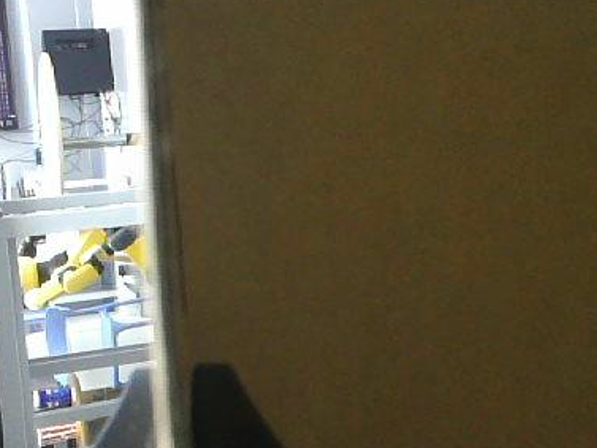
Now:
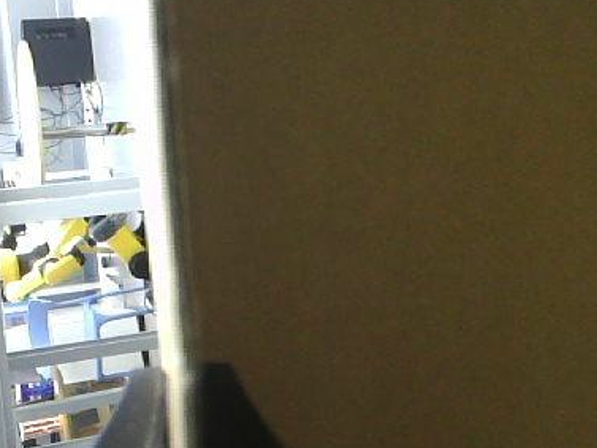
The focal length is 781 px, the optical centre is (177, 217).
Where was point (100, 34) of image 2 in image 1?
[119, 44]
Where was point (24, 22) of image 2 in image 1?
[45, 33]
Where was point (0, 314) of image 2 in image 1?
[22, 321]
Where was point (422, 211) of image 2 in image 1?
[394, 269]
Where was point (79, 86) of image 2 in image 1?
[99, 95]
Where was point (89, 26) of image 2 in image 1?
[108, 36]
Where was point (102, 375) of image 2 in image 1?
[118, 383]
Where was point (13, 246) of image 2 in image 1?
[32, 254]
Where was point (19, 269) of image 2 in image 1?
[38, 277]
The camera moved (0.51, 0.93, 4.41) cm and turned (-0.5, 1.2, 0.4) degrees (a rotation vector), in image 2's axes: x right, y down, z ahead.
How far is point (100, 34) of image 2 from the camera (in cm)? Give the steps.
In image 1: (119, 44)
Lens distortion: small
Without the rotation = (119, 44) rotated by (0.5, -1.2, -0.4) degrees = (101, 37)
Disparity in y = 37 − 34 = 3 px, too small to triangulate
Depth by eye ≈ 466.4 cm
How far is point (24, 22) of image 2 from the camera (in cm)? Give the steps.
In image 1: (45, 33)
Lens distortion: small
Without the rotation = (45, 33) rotated by (0.5, -1.2, -0.4) degrees = (27, 26)
Disparity in y = 26 − 22 = 4 px, too small to triangulate
Depth by eye ≈ 447.1 cm
